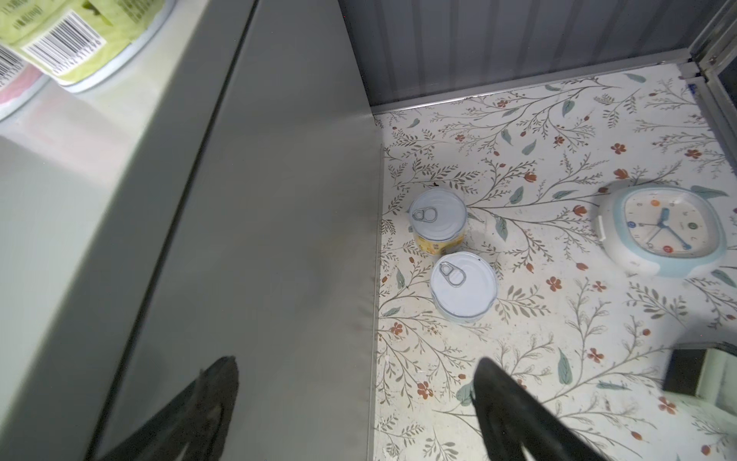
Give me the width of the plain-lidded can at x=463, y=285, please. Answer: 7.7 cm.
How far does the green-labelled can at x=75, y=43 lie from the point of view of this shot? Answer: 10.5 cm.
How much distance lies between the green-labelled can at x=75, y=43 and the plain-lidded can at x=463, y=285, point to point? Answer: 34.4 cm.
